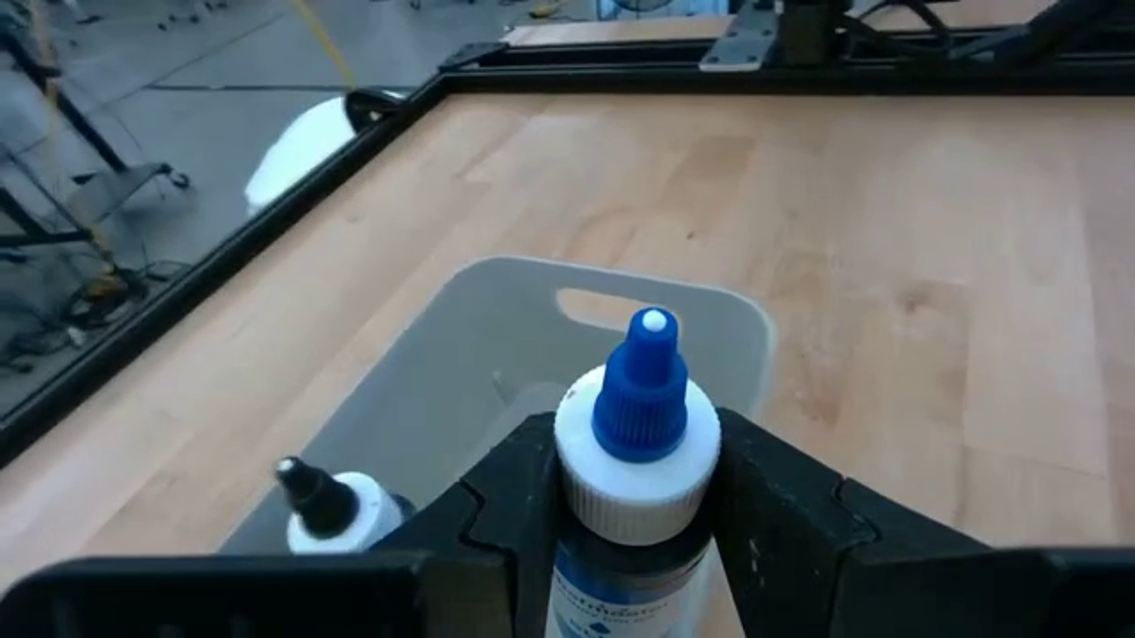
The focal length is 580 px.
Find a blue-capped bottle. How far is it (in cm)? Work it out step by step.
Location: (635, 417)
Edge pixels: (563, 472), (710, 475)
Apparent span = √((710 − 563)² + (475 − 472)²) = 147 px
Actual span ≈ 2.2 cm
Distance = focal length × actual span / apparent span = 580 × 2.2 / 147 = 8.7 cm
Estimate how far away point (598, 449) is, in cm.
8.9
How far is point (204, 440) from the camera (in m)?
0.332
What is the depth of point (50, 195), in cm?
264.3
